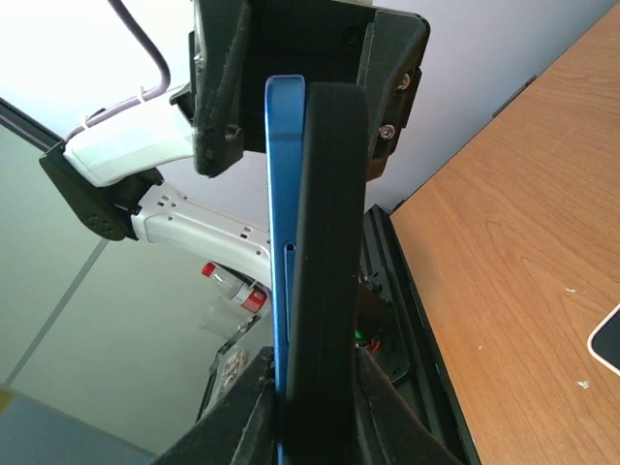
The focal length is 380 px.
camera depth of the point at x=555, y=54: 60.9 cm
closer one (the point at x=300, y=294, the point at x=226, y=137): The point at x=300, y=294
larger camera distance the point at x=75, y=352 or the point at x=486, y=289: The point at x=75, y=352
sensor-to-point at x=575, y=78 distance: 48.2 cm
the point at x=454, y=372 camera distance: 36.4 cm
measured distance the point at x=226, y=137 to the point at x=75, y=352: 115.9 cm
